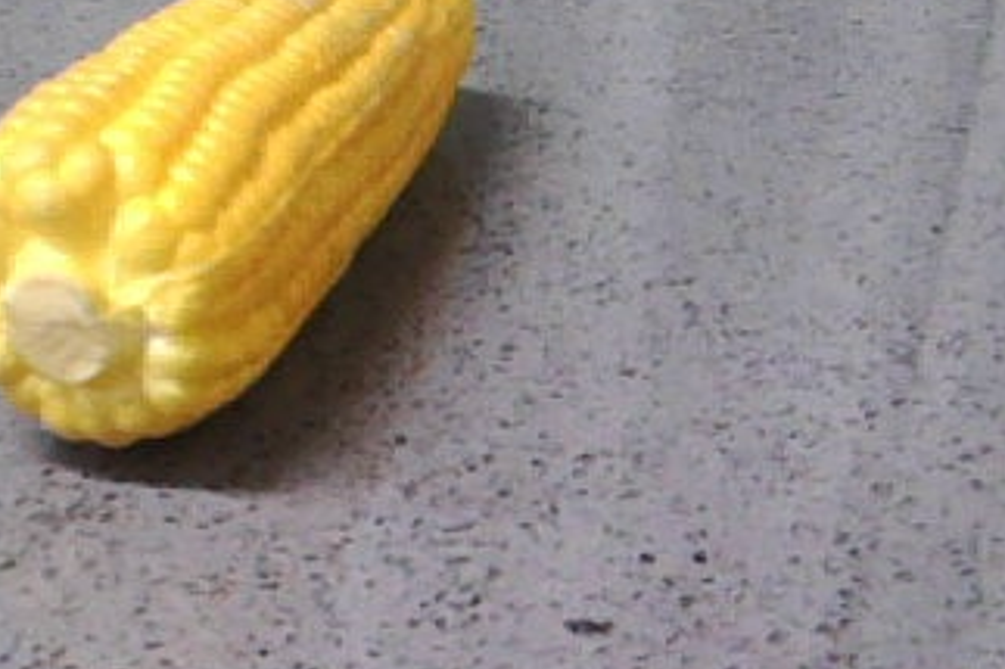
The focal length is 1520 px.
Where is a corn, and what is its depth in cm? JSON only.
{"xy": [216, 169], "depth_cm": 20.7}
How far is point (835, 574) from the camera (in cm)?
21.4
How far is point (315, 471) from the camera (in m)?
0.23
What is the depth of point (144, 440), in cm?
23.4
